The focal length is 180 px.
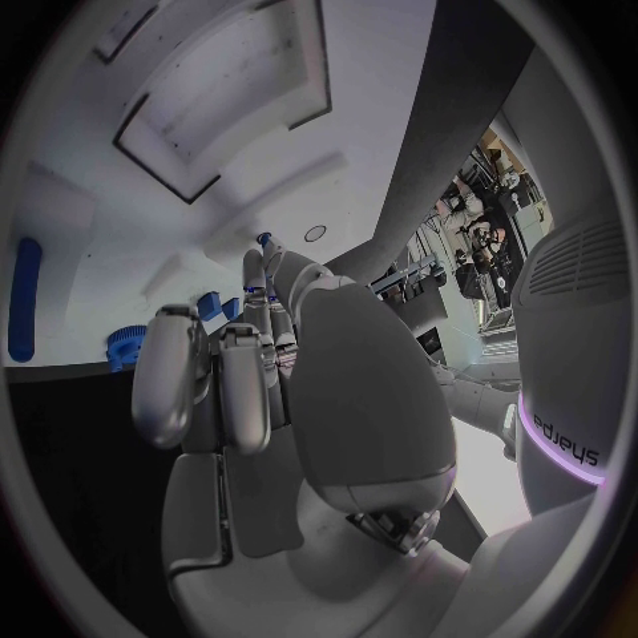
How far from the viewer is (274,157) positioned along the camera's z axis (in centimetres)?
8.0

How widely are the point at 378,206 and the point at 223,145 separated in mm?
176

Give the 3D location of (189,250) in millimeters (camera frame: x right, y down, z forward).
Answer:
(-89, -38, 105)

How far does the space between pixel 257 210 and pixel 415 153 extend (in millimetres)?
145

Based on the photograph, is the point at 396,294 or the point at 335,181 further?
the point at 396,294

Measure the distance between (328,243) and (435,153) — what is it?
146mm

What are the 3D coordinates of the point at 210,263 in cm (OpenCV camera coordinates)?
(-8.6, -3.6, 13.0)

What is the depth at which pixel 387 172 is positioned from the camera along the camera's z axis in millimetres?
130

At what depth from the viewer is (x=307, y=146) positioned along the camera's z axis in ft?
0.271

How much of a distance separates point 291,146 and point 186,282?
0.398ft

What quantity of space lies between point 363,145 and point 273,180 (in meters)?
0.063

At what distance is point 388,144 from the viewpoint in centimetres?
10.0

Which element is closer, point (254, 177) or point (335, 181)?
point (254, 177)

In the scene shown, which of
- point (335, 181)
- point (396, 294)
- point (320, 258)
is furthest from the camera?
point (396, 294)

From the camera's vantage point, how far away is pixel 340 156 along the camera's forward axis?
0.321 ft

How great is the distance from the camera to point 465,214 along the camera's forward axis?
1.905 metres

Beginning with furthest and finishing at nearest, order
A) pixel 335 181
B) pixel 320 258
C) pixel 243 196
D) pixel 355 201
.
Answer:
pixel 320 258 → pixel 355 201 → pixel 335 181 → pixel 243 196

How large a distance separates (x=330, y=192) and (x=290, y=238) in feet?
0.161

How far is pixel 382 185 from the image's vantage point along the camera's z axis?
0.146 m

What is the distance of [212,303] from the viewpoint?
158 mm

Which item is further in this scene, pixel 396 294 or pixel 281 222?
pixel 396 294

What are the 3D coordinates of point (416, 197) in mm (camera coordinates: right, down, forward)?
(139, -131, 197)

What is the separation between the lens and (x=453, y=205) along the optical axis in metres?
1.981
